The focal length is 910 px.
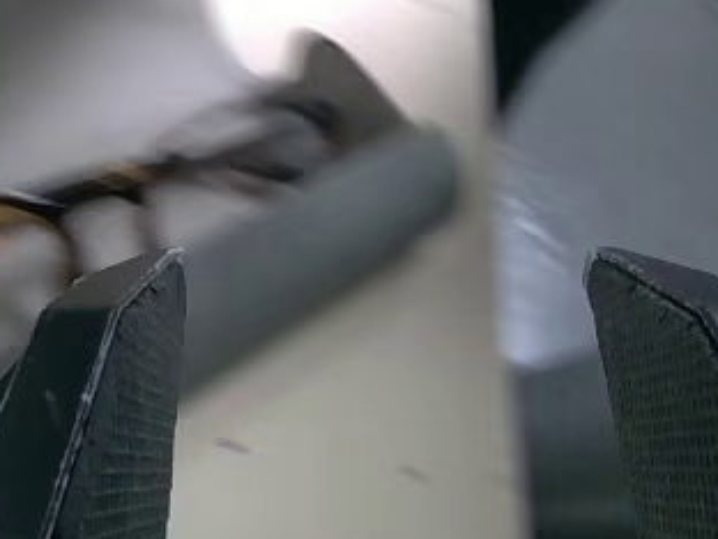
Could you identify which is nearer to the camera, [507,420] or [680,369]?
[680,369]

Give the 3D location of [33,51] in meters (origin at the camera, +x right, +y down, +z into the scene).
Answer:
(-0.083, -0.056, 0.224)

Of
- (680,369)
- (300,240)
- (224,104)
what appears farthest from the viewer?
(224,104)

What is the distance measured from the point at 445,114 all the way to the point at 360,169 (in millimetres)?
70

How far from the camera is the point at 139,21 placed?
24.4cm

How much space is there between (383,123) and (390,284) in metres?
0.04

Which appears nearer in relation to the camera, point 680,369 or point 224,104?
point 680,369

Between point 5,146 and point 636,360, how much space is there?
0.16m

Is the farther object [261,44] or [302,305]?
[261,44]

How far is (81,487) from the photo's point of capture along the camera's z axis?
2.59 inches

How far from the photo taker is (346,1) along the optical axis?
281 millimetres

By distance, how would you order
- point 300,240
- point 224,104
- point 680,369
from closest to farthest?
point 680,369 < point 300,240 < point 224,104

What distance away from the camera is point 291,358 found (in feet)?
0.64

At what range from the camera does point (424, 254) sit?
8.78 inches

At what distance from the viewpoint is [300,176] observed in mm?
219

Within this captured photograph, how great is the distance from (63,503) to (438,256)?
0.17 meters

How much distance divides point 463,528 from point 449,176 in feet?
0.25

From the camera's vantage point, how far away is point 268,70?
24.8cm

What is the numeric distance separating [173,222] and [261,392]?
0.04 m

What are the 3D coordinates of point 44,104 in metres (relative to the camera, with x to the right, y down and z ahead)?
(-0.078, -0.041, 0.218)

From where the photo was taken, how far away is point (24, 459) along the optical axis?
65mm

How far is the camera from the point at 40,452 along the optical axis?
65 millimetres

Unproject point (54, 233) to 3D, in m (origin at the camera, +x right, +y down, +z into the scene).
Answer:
(-0.066, -0.008, 0.192)
